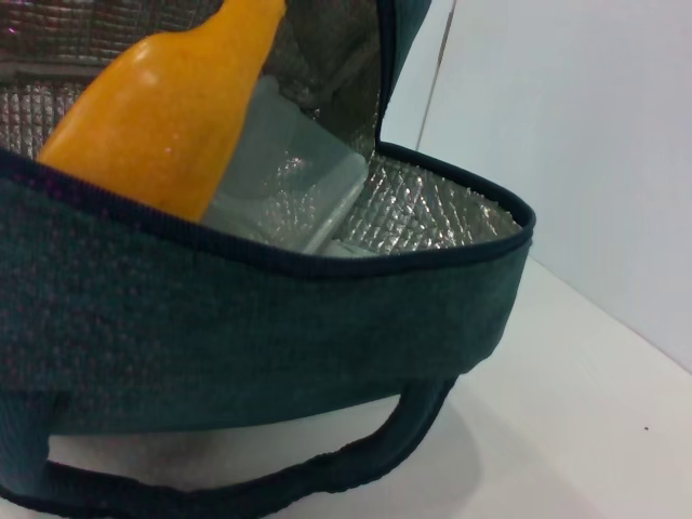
Relative to the camera, pixel (x=664, y=32) sits at a depth of 16.0 inches.
Seen from the camera, pixel (x=517, y=354) lies at a depth of 16.4 inches.
Relative to the camera, pixel (x=545, y=230) sits at a depth of 20.0 inches.
Relative to the camera, pixel (x=575, y=491) sits at a depth of 12.7 inches.
